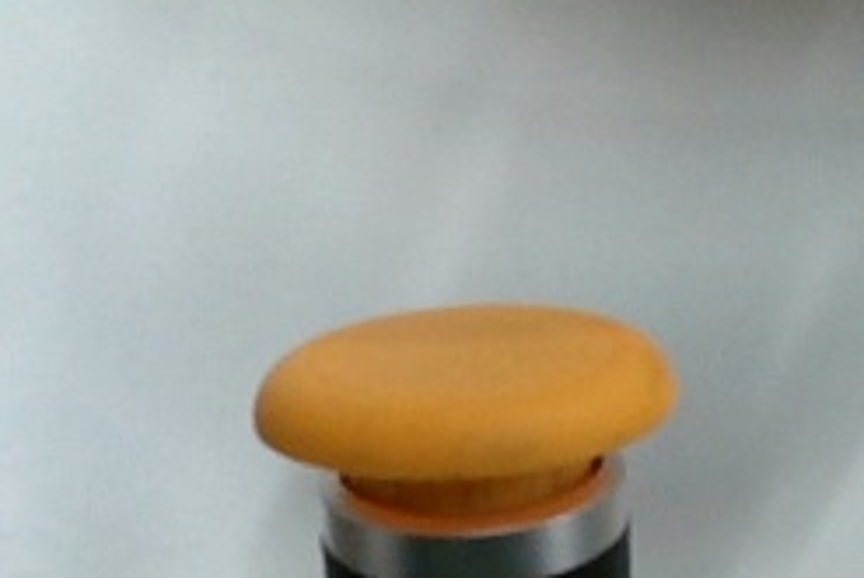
> Please, the length of the yellow cap? No need to be exact.
0.04 m
> Give me the depth of the yellow cap. No need to be exact.
0.12 m
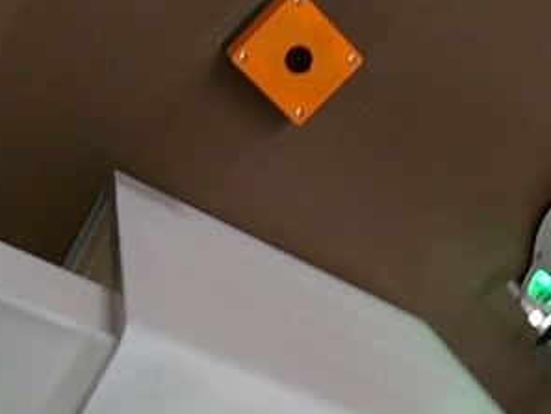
> Give me the depth of the orange box. No need to be exact.
0.55 m
